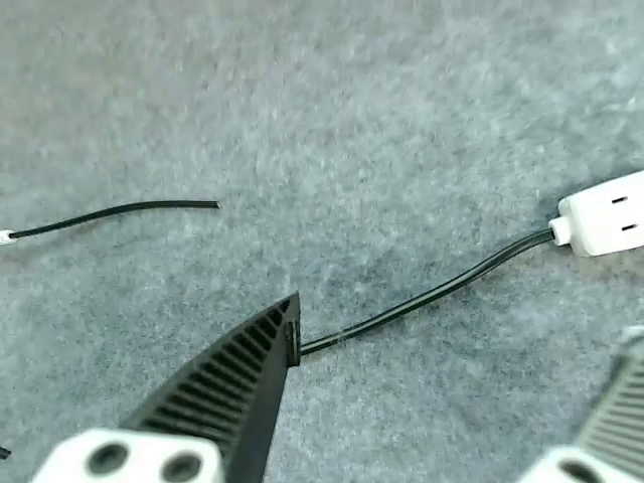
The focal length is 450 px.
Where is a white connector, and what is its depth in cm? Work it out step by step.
Location: (600, 221)
Opposite edges: (593, 187), (613, 251)
Apparent size = sqrt((613 - 593)**2 + (251 - 187)**2) = 67 px
Physical size ~ 2.8 cm
Distance from the camera = focal length * physical size / apparent size = 450 * 2.8 / 67 = 18.8 cm
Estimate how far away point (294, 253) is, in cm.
23.8
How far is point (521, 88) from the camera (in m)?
0.231
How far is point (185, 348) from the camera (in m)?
0.240
